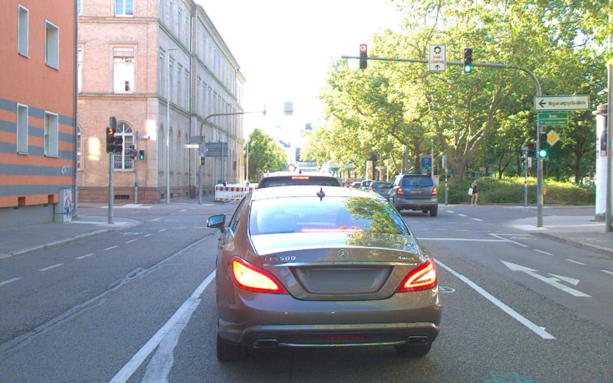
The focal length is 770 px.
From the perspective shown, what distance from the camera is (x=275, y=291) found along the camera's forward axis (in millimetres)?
5668

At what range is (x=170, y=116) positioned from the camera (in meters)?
48.7

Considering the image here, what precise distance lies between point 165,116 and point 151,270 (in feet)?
114

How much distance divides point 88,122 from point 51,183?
20.2 metres

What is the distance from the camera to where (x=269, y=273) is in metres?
5.72

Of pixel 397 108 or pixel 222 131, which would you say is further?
pixel 222 131

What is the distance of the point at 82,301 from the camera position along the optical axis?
1006cm

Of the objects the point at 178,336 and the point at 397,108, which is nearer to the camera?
the point at 178,336

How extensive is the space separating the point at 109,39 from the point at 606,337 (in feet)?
133

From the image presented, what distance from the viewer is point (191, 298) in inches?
394

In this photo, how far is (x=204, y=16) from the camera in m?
58.9

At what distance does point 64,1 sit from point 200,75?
33.5 m

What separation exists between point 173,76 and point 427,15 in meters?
17.0

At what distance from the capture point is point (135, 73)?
146 ft

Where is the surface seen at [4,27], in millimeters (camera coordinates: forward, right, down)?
(21017, -8232, -4264)

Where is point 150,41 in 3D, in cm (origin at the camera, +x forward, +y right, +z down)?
(4422, -897, -826)

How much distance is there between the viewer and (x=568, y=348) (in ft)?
23.2

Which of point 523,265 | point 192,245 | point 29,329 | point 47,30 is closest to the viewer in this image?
point 29,329

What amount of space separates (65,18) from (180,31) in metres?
26.9

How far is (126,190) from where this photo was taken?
44.4 metres

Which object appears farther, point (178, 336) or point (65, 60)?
point (65, 60)

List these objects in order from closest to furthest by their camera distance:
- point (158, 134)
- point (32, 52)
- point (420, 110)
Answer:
point (32, 52), point (158, 134), point (420, 110)

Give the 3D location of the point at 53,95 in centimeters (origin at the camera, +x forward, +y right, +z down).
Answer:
(2507, -820, -298)
